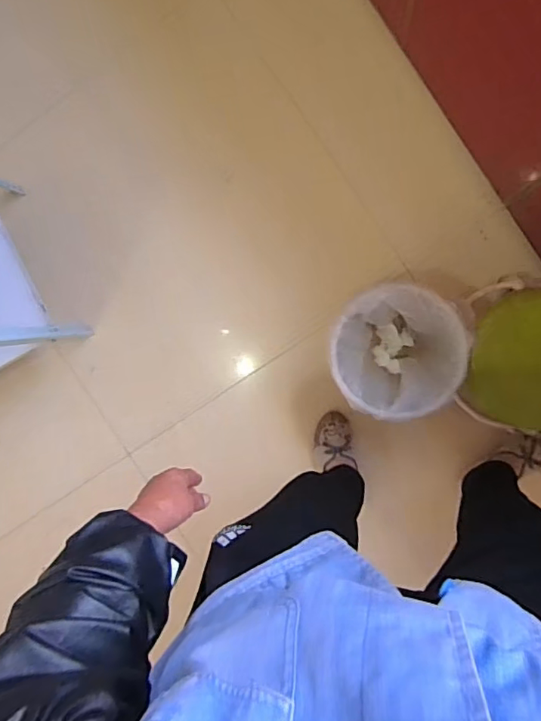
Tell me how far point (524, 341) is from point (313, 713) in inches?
36.40

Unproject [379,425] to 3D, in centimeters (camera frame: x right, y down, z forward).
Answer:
(24.9, 14.9, 125.4)

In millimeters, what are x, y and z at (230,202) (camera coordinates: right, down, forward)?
(-97, -384, 1340)

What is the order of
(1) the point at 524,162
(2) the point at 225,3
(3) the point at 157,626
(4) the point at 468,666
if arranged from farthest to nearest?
(2) the point at 225,3
(1) the point at 524,162
(3) the point at 157,626
(4) the point at 468,666

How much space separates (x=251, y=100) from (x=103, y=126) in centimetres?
34.9

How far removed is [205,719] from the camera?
0.243m

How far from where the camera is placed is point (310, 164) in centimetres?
131.0

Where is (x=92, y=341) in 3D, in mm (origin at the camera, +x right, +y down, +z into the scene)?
(-429, -45, 1326)

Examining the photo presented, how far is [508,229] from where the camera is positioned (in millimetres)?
1183

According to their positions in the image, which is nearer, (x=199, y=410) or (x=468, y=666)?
(x=468, y=666)

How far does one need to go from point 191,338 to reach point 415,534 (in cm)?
70.7

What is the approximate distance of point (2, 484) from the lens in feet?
5.330

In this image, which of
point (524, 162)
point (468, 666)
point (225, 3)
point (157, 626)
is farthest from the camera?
point (225, 3)

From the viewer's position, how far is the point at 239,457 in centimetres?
129.6

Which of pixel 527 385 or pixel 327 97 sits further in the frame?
pixel 327 97

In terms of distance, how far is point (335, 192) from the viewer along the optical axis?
4.320ft

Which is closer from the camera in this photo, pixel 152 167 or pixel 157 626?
pixel 157 626

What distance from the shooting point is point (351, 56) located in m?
1.211

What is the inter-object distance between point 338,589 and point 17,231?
4.017 feet

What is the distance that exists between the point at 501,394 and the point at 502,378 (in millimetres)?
38

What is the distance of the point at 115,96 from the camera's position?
126.4cm

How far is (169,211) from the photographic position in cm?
133.7

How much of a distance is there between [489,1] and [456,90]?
0.873 ft
